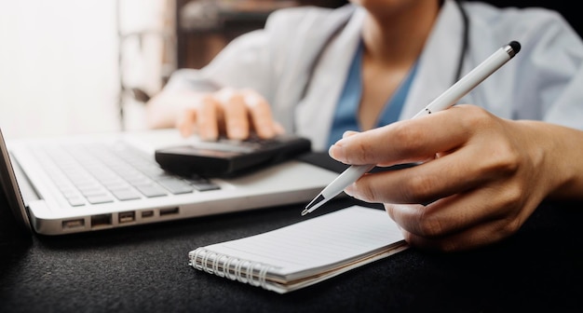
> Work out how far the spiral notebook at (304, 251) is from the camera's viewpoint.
Roughly 45.6 cm
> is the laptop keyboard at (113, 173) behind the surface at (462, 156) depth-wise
Yes
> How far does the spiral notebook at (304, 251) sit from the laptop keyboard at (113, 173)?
Roughly 19.1 cm
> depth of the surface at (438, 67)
Roughly 86.2 cm
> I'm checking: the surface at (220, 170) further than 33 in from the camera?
No
